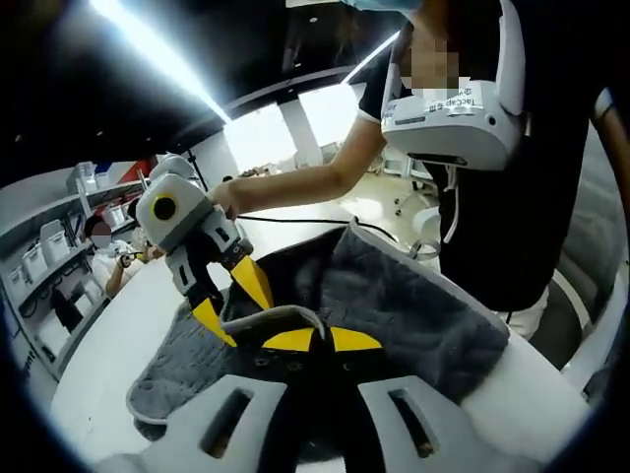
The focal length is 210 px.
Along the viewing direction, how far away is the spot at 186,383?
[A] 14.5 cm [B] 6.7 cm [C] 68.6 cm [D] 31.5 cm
[A]
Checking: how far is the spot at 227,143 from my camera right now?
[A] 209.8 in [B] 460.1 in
[A]
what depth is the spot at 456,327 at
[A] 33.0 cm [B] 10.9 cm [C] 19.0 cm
[B]
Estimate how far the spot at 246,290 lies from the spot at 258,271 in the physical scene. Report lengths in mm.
20 mm
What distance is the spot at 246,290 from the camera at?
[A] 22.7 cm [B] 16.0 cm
[B]
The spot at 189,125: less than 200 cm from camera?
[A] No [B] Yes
[A]
